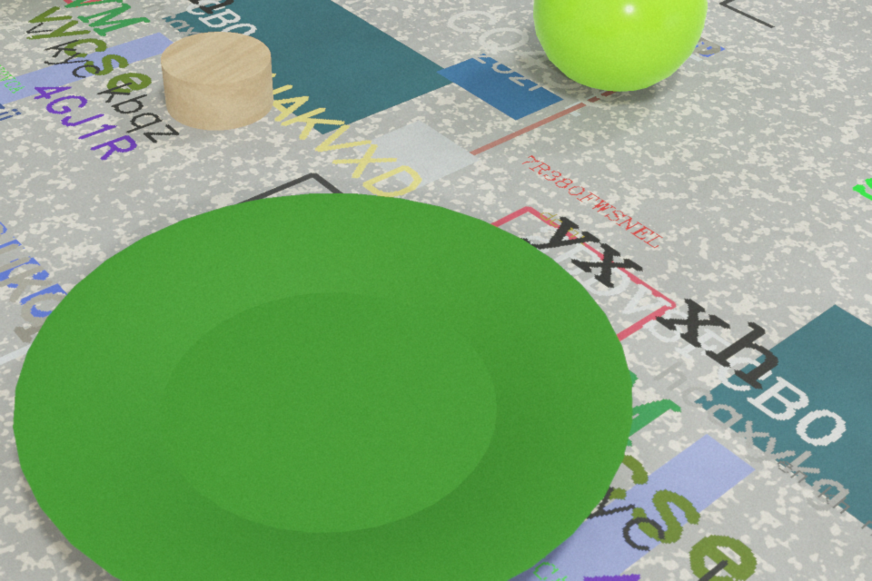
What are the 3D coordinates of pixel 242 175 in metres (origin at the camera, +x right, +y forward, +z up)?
(-0.071, 0.424, 0.042)

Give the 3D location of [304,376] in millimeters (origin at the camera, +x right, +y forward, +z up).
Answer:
(-39, 338, -25)

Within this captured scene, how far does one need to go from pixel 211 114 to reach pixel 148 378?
145 mm

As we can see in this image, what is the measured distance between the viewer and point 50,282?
0.373 m

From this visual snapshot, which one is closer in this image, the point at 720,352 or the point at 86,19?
the point at 720,352

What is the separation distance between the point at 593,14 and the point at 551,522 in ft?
0.748

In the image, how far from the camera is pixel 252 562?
0.912 feet

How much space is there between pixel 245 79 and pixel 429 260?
0.120m

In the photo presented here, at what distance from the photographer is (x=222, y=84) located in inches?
17.13

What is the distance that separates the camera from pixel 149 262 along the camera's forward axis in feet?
1.178

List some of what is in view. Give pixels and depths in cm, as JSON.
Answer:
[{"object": "plate", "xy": [323, 398], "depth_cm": 33.2}]

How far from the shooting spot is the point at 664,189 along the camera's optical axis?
428 mm

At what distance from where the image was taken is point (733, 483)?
1.044 feet

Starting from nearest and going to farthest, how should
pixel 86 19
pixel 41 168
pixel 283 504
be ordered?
pixel 283 504 < pixel 41 168 < pixel 86 19

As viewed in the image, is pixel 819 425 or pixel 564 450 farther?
pixel 819 425

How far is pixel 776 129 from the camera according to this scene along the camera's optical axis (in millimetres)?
464

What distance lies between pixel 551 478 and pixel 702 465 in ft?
0.165

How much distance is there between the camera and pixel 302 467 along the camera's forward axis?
311 millimetres
